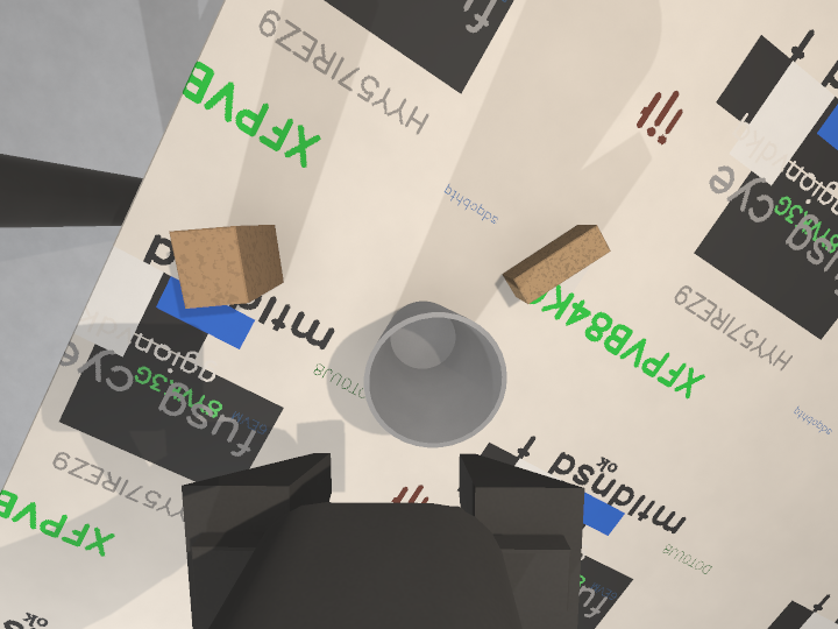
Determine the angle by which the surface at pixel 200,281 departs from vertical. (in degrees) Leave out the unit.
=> 90
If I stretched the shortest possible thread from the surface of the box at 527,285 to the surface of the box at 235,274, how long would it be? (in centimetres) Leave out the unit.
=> 16.8
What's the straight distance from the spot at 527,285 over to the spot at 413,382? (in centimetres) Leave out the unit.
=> 10.9
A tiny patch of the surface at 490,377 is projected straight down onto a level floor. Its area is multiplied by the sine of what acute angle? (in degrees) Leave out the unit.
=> 7
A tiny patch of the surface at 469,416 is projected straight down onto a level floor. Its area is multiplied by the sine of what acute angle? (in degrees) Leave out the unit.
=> 7
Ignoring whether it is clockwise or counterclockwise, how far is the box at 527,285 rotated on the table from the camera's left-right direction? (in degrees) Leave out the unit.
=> 33
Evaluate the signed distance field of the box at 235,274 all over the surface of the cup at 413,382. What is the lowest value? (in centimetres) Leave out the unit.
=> 7.5
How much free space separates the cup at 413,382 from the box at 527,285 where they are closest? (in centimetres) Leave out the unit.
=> 4.6
